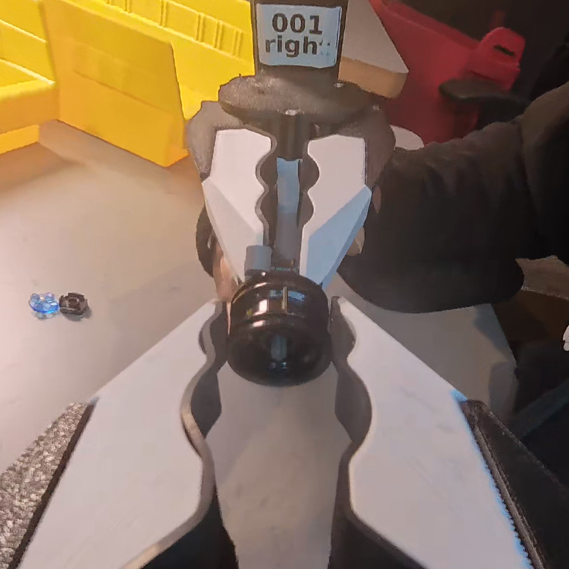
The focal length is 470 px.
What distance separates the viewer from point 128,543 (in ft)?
0.20

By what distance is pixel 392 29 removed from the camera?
1.04 metres

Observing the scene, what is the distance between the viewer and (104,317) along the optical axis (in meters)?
0.28

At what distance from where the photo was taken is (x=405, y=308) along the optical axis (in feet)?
1.17

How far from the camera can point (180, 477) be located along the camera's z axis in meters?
0.07

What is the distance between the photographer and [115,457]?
0.257 ft

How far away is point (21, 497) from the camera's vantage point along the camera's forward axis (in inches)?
2.75

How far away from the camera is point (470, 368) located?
1.071 feet

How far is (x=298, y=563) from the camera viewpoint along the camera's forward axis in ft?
0.63
